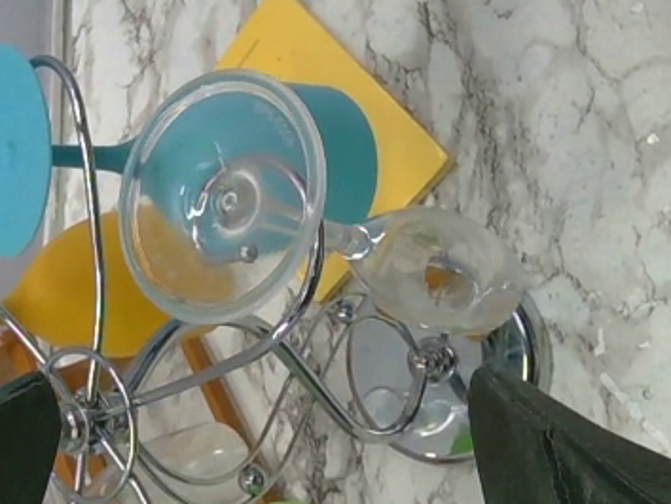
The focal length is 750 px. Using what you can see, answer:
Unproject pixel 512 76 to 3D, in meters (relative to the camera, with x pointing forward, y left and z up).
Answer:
(0.515, -0.119, 0.118)

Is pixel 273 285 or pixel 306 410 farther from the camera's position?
pixel 306 410

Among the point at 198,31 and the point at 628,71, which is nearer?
the point at 628,71

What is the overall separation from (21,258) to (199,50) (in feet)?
0.96

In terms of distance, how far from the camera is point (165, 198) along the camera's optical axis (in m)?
0.22

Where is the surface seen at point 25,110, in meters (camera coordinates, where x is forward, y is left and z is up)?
(0.253, 0.107, 0.049)

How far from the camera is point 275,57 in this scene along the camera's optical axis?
1.976 feet

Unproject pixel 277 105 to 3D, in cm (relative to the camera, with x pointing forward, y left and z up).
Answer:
(20.1, 1.6, 3.9)

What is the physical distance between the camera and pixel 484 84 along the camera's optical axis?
525 mm

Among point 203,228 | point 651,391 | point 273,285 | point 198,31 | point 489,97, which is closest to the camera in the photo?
point 273,285

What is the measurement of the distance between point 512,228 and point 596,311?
0.254 feet

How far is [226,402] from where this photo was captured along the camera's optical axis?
617 mm

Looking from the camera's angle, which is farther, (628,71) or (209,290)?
(628,71)

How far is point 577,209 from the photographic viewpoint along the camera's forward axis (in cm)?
48.8

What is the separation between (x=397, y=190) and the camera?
0.54 m

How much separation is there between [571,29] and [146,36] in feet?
1.28

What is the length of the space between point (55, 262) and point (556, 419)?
28.9 cm

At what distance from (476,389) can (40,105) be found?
0.575 feet

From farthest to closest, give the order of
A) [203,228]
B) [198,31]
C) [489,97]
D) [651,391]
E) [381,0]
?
[198,31], [381,0], [489,97], [651,391], [203,228]

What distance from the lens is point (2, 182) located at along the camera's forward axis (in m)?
0.27

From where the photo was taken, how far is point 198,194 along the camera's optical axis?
8.48 inches

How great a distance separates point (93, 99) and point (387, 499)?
0.48 metres

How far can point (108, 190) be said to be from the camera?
2.356 feet
